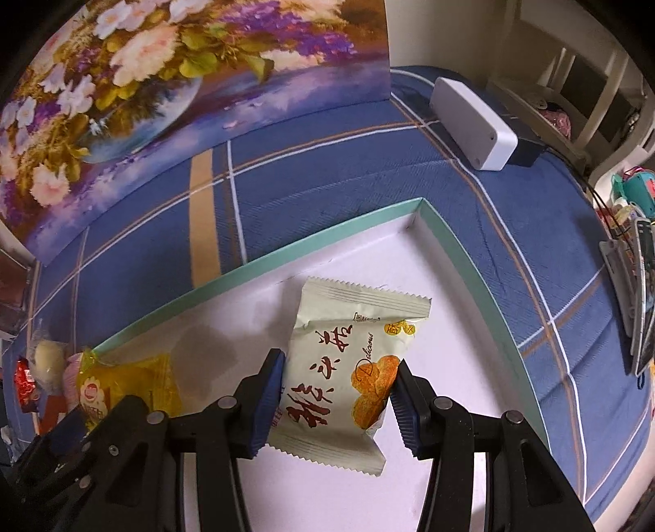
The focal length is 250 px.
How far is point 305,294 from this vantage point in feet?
0.400

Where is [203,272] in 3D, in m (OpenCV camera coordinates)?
(-0.096, -0.011, 0.171)

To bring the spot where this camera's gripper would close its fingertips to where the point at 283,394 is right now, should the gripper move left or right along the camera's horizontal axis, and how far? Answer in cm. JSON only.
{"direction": "left", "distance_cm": 2.1}

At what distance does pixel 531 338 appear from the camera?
0.443ft

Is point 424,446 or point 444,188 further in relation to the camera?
point 444,188

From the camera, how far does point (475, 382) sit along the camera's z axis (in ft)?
0.425

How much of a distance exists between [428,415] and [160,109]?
31.4 centimetres

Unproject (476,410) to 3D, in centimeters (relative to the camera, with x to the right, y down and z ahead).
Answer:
(9.0, 7.7, 12.3)

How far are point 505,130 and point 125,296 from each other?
14.42 inches

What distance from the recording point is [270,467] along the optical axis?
0.398ft

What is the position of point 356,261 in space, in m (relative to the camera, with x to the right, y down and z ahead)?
(0.016, -0.017, 0.160)

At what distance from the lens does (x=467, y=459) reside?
0.048 meters

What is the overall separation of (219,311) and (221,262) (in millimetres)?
39

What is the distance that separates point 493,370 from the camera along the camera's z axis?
12.8 centimetres

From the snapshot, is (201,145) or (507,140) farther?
(201,145)

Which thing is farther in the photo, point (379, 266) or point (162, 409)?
point (379, 266)

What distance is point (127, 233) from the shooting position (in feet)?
0.646

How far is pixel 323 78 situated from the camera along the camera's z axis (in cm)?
19.4

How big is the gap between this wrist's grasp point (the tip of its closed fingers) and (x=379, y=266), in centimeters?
6.5

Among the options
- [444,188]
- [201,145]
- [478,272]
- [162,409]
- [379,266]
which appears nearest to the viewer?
[162,409]

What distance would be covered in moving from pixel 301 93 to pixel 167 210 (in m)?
0.181

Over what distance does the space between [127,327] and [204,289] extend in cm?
6.7

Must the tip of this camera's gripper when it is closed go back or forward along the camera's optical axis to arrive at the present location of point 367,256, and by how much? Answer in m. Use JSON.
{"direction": "forward", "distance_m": 0.032}

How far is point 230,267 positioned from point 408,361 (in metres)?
0.135

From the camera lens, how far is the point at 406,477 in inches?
4.49

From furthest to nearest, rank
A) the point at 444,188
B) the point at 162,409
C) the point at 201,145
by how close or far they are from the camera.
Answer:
the point at 201,145 → the point at 444,188 → the point at 162,409

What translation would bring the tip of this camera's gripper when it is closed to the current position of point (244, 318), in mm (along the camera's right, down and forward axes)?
(-57, -16, 25)
